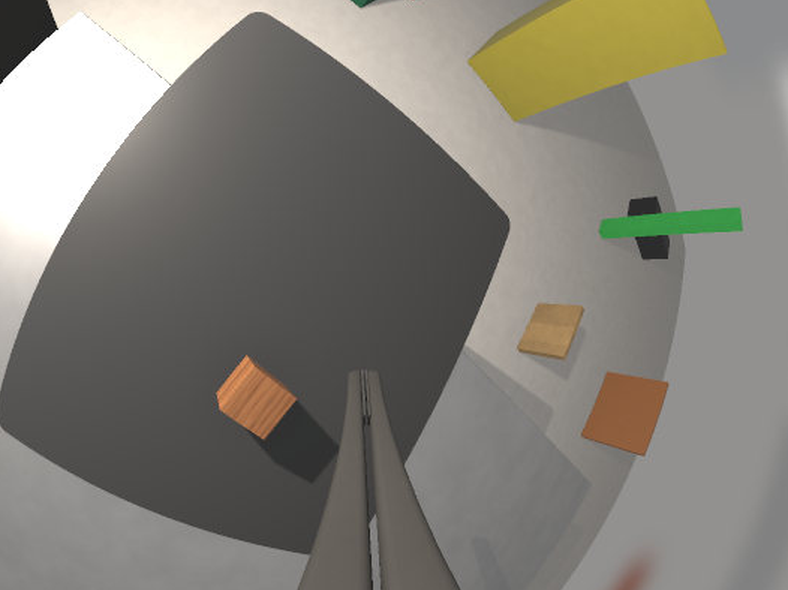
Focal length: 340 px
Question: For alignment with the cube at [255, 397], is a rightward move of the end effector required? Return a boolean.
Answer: False

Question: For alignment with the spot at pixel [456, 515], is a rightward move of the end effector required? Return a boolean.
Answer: True

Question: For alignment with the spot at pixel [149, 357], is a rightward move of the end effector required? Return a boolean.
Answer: False

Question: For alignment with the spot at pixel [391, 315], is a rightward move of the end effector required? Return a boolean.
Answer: True

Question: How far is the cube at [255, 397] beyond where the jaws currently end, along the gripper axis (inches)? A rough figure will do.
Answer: I'd say 2 in.

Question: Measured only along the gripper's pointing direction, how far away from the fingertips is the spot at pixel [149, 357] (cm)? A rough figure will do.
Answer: 7 cm in the pointing direction.

